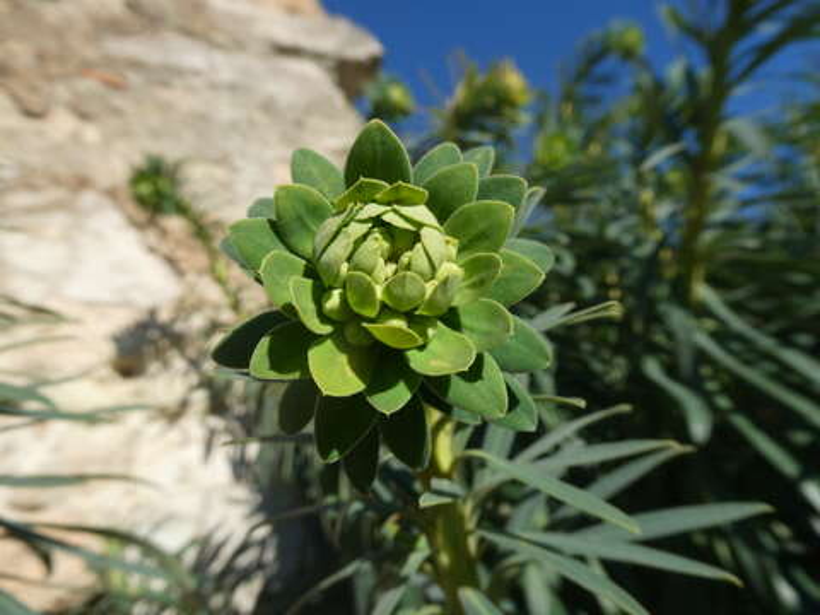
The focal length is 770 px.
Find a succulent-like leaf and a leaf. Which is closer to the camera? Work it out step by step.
Succulent-like leaf: pixel (475, 388), depth ≈ 14.7 cm
Leaf: pixel (680, 520), depth ≈ 21.0 cm
Comparison: 14.7 < 21.0
Closer to the camera: succulent-like leaf
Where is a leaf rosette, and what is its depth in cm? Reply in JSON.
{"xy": [392, 298], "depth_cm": 14.6}
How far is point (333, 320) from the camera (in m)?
0.151
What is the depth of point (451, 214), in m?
0.160
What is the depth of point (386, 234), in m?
0.153
